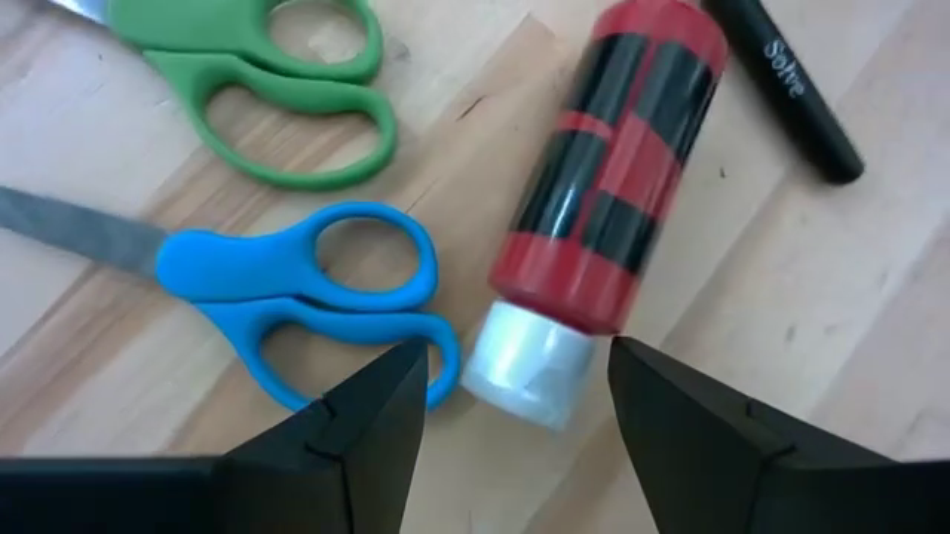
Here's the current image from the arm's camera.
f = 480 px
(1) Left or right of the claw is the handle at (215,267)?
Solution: left
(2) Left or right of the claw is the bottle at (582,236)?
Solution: right
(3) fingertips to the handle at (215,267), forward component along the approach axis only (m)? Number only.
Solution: 0.016
